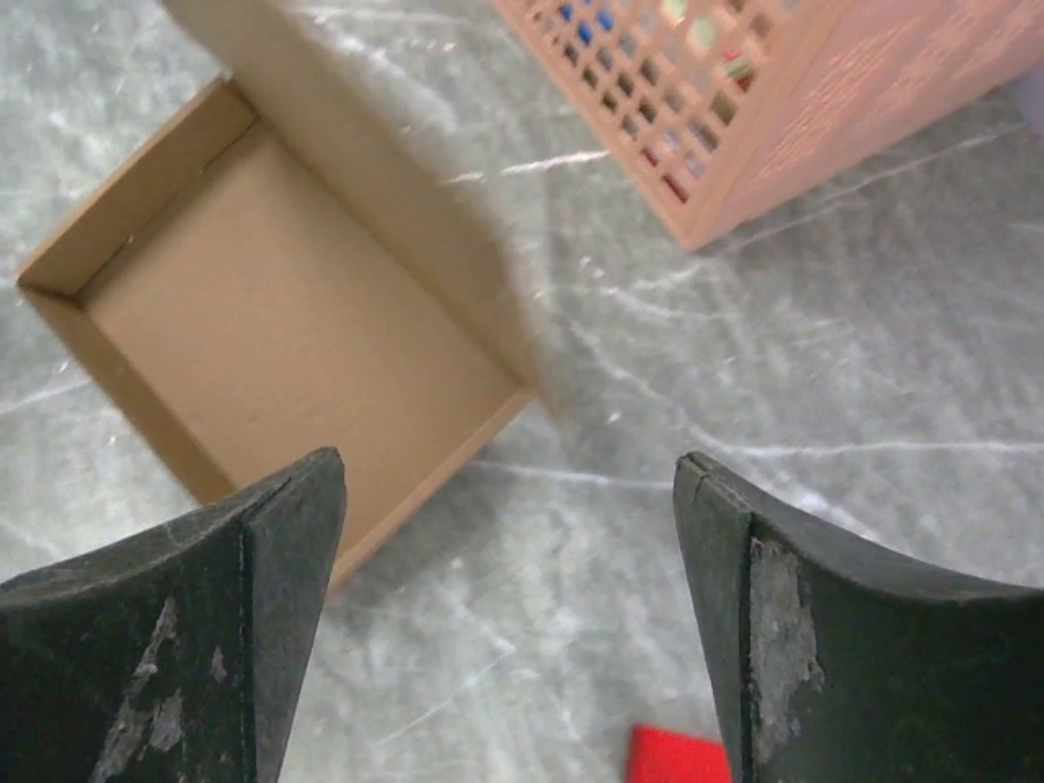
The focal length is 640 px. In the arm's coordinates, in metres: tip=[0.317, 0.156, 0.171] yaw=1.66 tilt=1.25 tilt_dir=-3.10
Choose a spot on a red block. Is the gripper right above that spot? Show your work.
Red block: pixel (664, 757)
Going straight down, the gripper lands at: (484, 546)
Gap right in the picture ≈ 0.078 m
Gap up in the picture ≈ -0.087 m
Picture right, in the arm's axes = (cos(yaw), sin(yaw)) = (cos(1.66), sin(1.66)) = (-0.089, 0.996)
Picture up, in the arm's axes = (-sin(yaw), cos(yaw)) = (-0.996, -0.089)
Move = gap right × picture right + gap up × picture up = 0.078 × (-0.089, 0.996) + (-0.087) × (-0.996, -0.089) = (0.080, 0.085) m
New position = tip + move = (0.317, 0.156) + (0.080, 0.085) = (0.397, 0.241) m
Length of the move = √(0.080² + 0.085²) = 0.117 m
Lined up (within 0.02 m)? 0.117 ≥ 0.02, so no
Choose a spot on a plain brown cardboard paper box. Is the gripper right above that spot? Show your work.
Plain brown cardboard paper box: pixel (273, 286)
Going straight down, the gripper lands at: (484, 546)
Gap right in the picture ≈ -0.109 m
Gap up in the picture ≈ 0.120 m
Picture right, in the arm's axes = (cos(yaw), sin(yaw)) = (cos(1.66), sin(1.66)) = (-0.089, 0.996)
Picture up, in the arm's axes = (-sin(yaw), cos(yaw)) = (-0.996, -0.089)
Move = gap right × picture right + gap up × picture up = -0.109 × (-0.089, 0.996) + 0.120 × (-0.996, -0.089) = (-0.110, -0.119) m
New position = tip + move = (0.317, 0.156) + (-0.110, -0.119) = (0.207, 0.037) m
Length of the move = √((-0.110)² + (-0.119)²) = 0.162 m
Lined up (within 0.02 m)? 0.162 ≥ 0.02, so no
